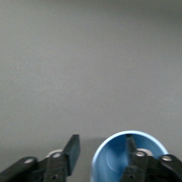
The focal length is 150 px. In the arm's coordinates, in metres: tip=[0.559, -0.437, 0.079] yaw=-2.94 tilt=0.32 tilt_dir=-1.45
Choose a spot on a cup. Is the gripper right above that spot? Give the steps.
Cup: at (110, 161)
Going straight down, the gripper lands at: (103, 146)
Offset right in the image ≈ 0.010 m
Offset up in the image ≈ -0.022 m
Image right, in the arm's axes = (cos(yaw), sin(yaw)) = (cos(-2.94), sin(-2.94)) = (-0.980, -0.200)
Image up, in the arm's axes = (-sin(yaw), cos(yaw)) = (0.200, -0.980)
Move = offset right × image right + offset up × image up = 0.010 × (-0.980, -0.200) + (-0.022) × (0.200, -0.980) = (-0.014, 0.020) m
New position = tip + move = (0.559, -0.437) + (-0.014, 0.020) = (0.545, -0.417) m
Length of the move = √((-0.014)² + 0.020²) = 0.024 m
Lined up (within 0.02 m)? 0.024 ≥ 0.02, so no
